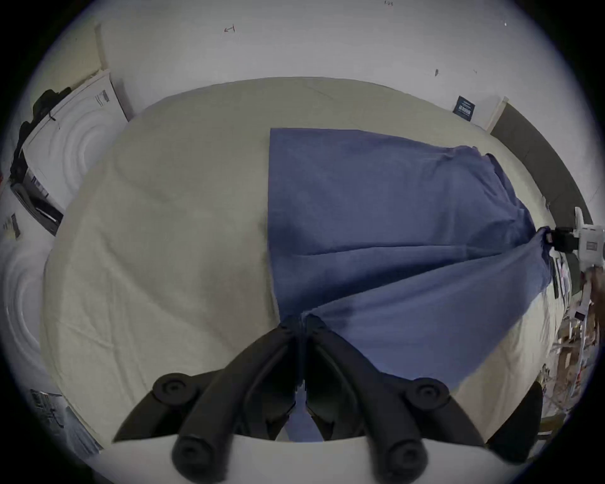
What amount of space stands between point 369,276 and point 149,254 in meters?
0.238

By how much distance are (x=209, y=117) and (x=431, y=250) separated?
1.579ft

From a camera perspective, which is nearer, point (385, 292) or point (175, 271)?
point (175, 271)

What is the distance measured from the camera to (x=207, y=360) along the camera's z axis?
0.112 meters

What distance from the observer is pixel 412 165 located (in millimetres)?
229

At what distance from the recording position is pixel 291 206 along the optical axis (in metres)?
0.187

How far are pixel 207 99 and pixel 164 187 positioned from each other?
424 mm

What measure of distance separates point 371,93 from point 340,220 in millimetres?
581

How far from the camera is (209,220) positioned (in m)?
0.170

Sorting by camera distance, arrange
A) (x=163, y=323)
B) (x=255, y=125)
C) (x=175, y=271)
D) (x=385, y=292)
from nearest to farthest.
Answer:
(x=163, y=323)
(x=175, y=271)
(x=385, y=292)
(x=255, y=125)

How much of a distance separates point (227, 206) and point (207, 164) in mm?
95

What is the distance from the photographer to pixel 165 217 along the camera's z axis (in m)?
0.170

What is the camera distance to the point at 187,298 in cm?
13.3

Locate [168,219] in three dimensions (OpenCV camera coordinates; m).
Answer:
(-0.155, -0.027, 0.169)

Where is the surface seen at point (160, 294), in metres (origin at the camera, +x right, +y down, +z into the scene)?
(-0.137, 0.049, 0.132)

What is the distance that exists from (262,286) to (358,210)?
0.134m

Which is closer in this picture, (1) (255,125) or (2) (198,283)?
(2) (198,283)

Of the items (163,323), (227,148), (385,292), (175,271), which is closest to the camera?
(163,323)

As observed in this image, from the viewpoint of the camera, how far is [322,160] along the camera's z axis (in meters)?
0.214

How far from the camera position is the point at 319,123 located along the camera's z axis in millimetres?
271

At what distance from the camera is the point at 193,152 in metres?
0.227

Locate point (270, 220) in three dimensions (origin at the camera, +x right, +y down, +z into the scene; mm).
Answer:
(-32, -22, 174)
